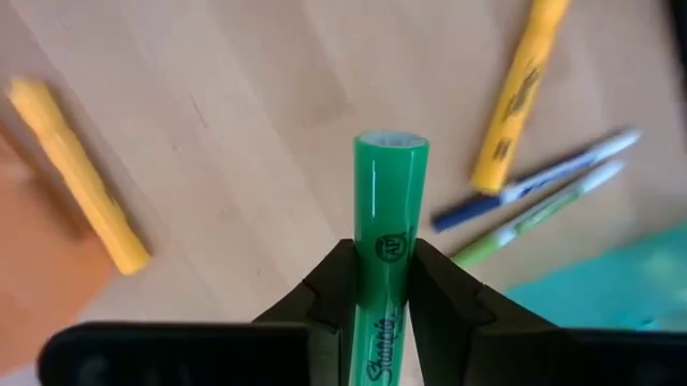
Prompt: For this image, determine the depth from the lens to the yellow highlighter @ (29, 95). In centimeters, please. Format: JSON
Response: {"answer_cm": 18.6}

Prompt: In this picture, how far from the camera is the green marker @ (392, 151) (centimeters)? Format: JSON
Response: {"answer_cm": 7.9}

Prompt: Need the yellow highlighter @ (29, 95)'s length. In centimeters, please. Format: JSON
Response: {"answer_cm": 12.5}

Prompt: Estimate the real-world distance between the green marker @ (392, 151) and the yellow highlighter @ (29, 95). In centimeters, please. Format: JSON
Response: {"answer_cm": 21.6}

